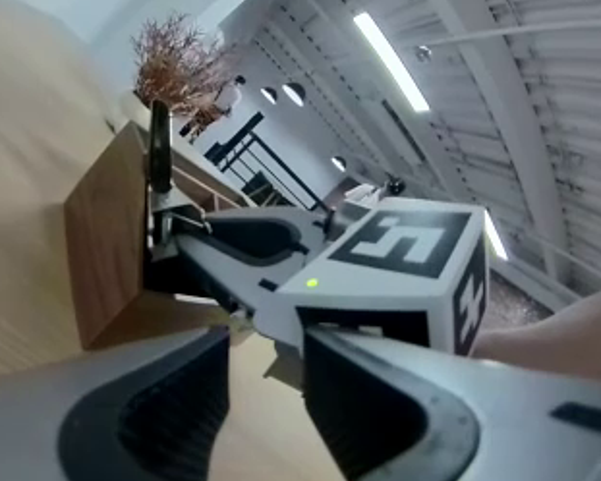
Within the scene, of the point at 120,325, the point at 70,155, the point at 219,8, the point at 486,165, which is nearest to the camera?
the point at 120,325

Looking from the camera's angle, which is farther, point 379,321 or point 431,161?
point 431,161

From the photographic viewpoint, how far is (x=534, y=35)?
148.5 centimetres

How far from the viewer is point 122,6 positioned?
0.875 metres

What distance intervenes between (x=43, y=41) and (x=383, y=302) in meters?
0.792

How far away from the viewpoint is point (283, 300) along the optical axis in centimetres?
12.0

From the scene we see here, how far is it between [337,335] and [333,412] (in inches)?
1.18

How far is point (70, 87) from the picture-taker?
403 millimetres

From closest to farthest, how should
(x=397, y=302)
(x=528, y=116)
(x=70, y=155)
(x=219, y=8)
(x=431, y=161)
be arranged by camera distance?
(x=397, y=302), (x=70, y=155), (x=219, y=8), (x=528, y=116), (x=431, y=161)

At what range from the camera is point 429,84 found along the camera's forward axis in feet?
9.603

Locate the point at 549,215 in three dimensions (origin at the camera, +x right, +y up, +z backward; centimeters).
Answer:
(282.8, 18.0, -280.1)

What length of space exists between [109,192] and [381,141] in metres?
4.543

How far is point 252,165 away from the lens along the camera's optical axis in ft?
12.597

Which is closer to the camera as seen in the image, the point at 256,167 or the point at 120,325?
the point at 120,325

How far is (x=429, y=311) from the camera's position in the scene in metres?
0.094

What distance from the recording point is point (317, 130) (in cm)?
406.7

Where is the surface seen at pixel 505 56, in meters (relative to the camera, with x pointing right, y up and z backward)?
(1.648, 1.363, -1.765)

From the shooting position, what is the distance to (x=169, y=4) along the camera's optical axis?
101.9cm

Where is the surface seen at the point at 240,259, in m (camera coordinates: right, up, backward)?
(-0.038, -0.013, -0.185)

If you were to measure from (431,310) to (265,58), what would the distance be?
4292mm

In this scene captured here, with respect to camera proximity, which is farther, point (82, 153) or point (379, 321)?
point (82, 153)

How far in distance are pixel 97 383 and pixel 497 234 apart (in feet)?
15.742

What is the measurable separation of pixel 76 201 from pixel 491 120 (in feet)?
11.491
